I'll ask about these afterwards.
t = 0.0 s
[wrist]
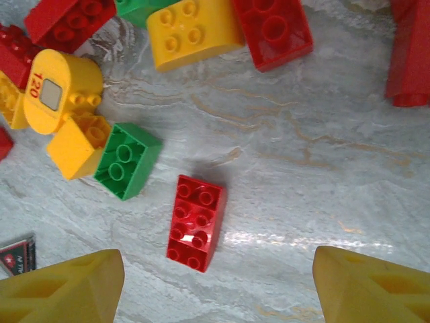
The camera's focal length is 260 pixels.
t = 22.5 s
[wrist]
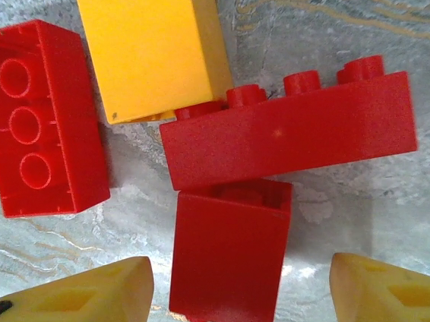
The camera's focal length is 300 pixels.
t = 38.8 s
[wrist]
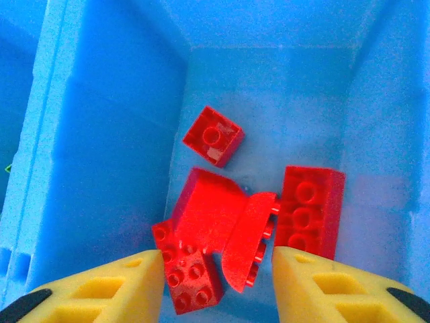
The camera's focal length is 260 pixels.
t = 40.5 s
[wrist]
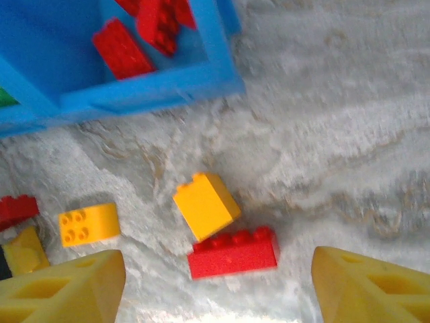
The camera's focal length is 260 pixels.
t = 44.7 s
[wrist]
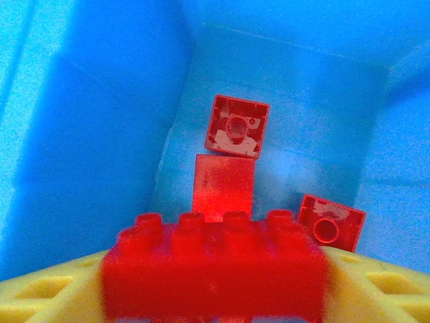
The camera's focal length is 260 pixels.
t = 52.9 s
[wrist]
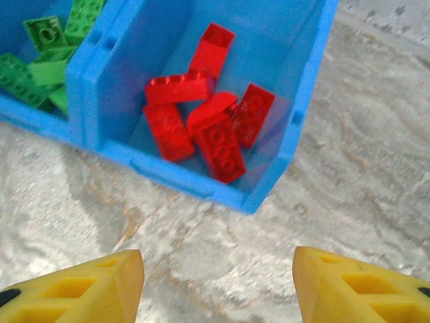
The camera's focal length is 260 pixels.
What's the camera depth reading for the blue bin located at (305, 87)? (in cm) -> I'd estimate 19.2cm.
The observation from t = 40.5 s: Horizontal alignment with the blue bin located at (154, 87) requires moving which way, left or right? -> Left.
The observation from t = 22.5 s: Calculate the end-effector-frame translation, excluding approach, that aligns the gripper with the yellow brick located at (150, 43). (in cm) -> Jog 2.4cm left and 6.6cm up.
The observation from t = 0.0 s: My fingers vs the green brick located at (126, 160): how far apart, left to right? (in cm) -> It's 6.4cm left.
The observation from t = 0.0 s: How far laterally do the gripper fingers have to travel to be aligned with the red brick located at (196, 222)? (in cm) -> It's 1.4cm left.
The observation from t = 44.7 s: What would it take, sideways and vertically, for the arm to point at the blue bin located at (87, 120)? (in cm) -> I'd say 4.9cm left and 4.4cm up.
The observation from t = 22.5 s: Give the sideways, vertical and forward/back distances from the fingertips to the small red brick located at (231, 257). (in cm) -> Looks like 0.3cm left, 1.2cm up and 0.7cm back.
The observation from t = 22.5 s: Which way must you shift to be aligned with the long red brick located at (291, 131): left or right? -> Right, judging by the image.
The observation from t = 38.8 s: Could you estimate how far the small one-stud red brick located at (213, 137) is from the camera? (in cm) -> It's 18.5cm away.
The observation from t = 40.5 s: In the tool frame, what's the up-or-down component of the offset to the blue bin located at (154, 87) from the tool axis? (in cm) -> It's 4.1cm up.
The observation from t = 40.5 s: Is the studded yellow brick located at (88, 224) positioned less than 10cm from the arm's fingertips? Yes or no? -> No.
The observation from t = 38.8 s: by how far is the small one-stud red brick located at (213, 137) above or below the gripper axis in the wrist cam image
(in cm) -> Target offset 0.9cm up.
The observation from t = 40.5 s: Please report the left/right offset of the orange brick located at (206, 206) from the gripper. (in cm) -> Something like 0.7cm left.
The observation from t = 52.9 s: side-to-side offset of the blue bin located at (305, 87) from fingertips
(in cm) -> 6.5cm right.
